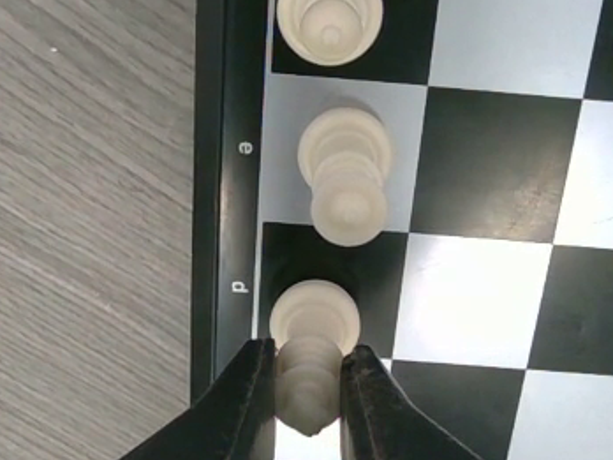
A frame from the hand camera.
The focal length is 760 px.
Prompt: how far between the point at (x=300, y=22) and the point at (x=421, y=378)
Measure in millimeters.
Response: Best guess: 85 mm.

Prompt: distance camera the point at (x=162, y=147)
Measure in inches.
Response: Roughly 7.0 in.

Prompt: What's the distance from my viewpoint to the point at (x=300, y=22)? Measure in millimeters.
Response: I'd estimate 145 mm.

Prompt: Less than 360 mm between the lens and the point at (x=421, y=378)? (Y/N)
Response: Y.

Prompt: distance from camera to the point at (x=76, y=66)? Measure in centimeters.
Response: The point at (x=76, y=66) sits about 17.1 cm away.

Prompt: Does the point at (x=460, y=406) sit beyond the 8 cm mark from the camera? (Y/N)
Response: Y.

